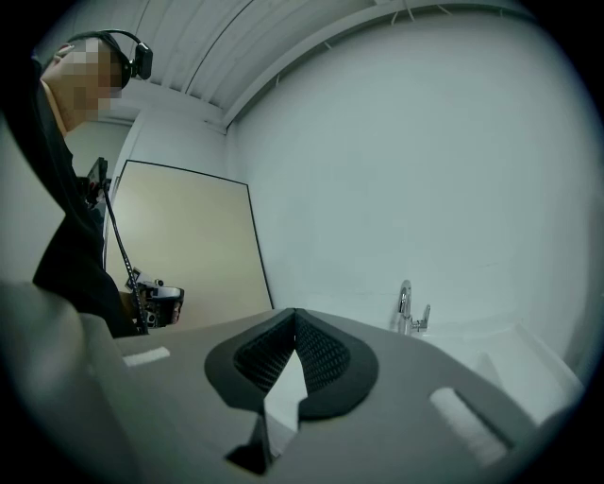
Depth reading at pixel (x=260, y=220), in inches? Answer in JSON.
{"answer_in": 40.5}
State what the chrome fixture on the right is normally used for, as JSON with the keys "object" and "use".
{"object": "faucet", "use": "turning a flow of water on and off, such as for washing"}
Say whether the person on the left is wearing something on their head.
Yes, a head-mounted device.
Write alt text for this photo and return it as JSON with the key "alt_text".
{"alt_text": "Fisheye view past a grey gripper in a pale room, with a person in dark clothes wearing a head-mounted device on the left and a chrome faucet on the right."}
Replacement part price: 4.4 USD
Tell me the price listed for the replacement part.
The replacement part is priced at 4.4 USD.
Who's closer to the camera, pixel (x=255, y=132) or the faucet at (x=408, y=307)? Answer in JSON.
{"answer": "faucet at (x=408, y=307)"}
